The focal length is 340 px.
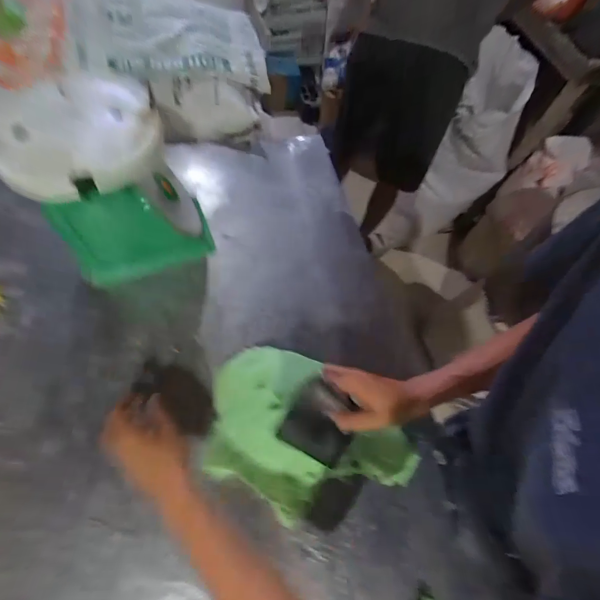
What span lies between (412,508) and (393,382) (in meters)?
0.241

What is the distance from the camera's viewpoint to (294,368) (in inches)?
22.55

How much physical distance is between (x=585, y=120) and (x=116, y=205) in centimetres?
167.6

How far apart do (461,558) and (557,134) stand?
5.062 feet

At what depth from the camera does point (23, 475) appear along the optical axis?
48.1 centimetres

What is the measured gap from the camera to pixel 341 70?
164.2 cm

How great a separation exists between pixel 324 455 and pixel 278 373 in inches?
5.83

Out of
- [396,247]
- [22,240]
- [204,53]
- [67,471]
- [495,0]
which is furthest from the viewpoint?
[396,247]

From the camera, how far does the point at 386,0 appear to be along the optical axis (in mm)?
878

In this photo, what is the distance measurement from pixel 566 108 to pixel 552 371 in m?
1.538

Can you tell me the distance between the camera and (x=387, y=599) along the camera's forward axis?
478 mm

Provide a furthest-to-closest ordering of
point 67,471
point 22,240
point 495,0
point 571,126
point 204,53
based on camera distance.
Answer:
1. point 571,126
2. point 495,0
3. point 204,53
4. point 22,240
5. point 67,471

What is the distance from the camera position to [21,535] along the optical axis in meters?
0.452

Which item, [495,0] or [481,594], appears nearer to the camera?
[481,594]

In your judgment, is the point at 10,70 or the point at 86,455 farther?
the point at 10,70

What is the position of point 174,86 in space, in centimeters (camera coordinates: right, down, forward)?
(-29.3, -49.1, 78.5)

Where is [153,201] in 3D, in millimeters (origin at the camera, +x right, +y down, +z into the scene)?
(-249, -165, 567)

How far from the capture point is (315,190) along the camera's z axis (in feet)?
2.793

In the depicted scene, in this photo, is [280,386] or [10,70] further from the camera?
[10,70]

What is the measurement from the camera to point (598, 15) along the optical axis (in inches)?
47.99

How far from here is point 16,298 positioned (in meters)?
0.599

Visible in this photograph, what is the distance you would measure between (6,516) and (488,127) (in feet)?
5.556

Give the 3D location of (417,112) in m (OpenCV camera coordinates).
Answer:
(0.337, -0.546, 1.025)
